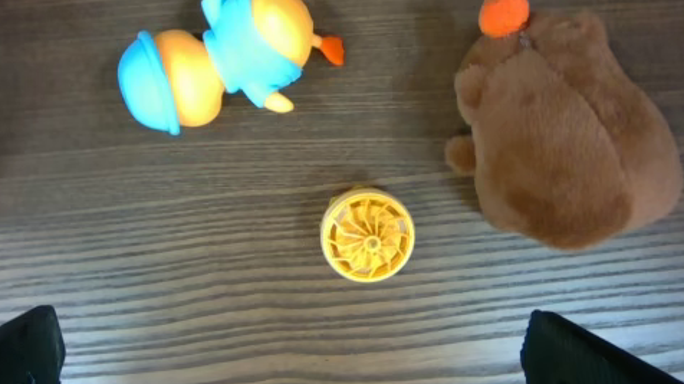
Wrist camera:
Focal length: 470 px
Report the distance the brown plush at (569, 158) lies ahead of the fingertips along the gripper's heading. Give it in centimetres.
10.1cm.
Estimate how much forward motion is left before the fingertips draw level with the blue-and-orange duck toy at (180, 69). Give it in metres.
0.151m.
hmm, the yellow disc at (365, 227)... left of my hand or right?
Right.
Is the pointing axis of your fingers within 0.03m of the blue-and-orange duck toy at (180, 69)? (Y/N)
N.
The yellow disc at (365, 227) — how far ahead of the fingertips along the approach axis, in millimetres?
142mm.
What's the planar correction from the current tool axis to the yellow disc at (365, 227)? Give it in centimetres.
3.6cm to the right and 6.7cm down.
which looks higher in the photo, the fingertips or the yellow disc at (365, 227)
The yellow disc at (365, 227).
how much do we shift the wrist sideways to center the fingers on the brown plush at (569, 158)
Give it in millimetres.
111mm to the right.
